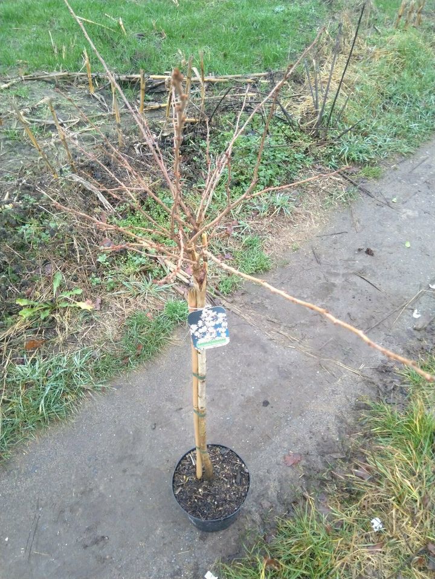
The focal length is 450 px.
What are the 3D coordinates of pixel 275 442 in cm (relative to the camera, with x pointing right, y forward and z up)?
(35, 273, -93)

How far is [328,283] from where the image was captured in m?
3.73

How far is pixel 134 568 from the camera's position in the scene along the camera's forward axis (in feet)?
7.41

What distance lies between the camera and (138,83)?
5.40 m

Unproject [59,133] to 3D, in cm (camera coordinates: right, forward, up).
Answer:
(-132, 378, 130)

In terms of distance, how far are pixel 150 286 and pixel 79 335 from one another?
65 cm

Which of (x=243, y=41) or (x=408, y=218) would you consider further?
(x=243, y=41)

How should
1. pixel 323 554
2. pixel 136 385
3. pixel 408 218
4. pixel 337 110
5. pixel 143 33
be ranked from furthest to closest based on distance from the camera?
pixel 143 33, pixel 337 110, pixel 408 218, pixel 136 385, pixel 323 554

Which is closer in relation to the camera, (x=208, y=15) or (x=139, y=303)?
(x=139, y=303)

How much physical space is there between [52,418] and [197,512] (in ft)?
3.78

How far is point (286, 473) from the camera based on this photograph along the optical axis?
2576 mm

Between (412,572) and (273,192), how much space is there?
3.34m

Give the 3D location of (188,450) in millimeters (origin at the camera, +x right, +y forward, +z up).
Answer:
(-175, 2707, -964)

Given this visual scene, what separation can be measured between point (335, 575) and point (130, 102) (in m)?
4.67

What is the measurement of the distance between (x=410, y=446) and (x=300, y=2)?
756cm

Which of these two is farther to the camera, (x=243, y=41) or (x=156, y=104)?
(x=243, y=41)

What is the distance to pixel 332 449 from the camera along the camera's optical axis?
8.74 feet

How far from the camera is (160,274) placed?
3.64m

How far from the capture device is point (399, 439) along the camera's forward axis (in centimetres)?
259

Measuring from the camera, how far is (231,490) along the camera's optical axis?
2.34m

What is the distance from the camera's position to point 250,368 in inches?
123

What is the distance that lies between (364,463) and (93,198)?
290cm

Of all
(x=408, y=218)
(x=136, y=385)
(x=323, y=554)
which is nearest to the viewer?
(x=323, y=554)
